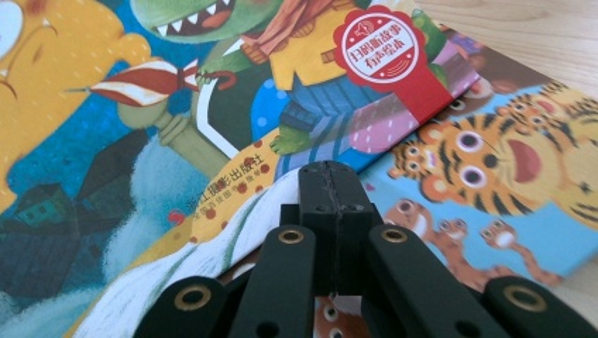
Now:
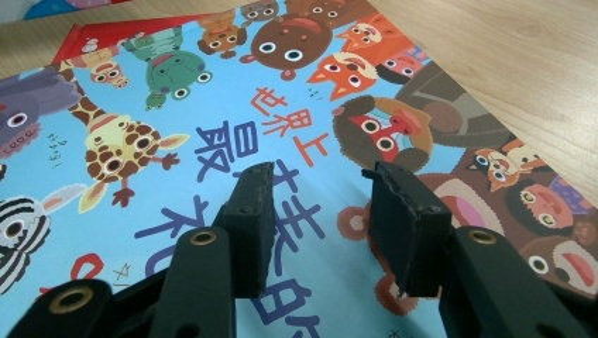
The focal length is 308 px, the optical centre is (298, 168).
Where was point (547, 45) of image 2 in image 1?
out of view
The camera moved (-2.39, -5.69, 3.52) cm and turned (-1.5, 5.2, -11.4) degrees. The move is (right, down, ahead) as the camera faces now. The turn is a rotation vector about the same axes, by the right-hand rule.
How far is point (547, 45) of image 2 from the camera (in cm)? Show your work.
In image 1: out of view, so can't triangulate
Depth by eye ≈ 18.5 cm
